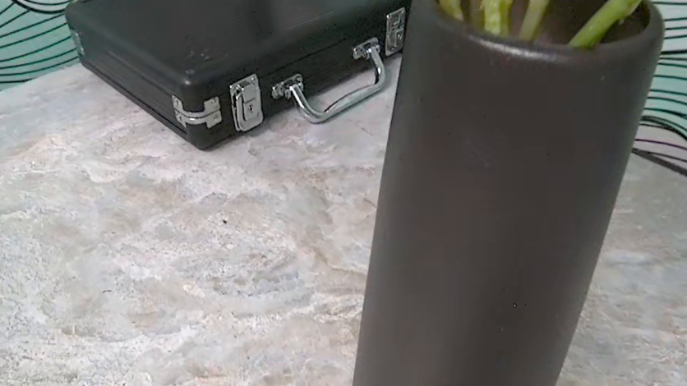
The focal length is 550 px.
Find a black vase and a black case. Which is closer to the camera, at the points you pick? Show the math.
Black vase: pixel (516, 120), depth ≈ 15.3 cm
Black case: pixel (204, 41), depth ≈ 48.7 cm
Comparison: 15.3 < 48.7
Answer: black vase
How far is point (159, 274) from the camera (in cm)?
38.2
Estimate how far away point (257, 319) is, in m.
0.357
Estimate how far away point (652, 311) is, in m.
0.379
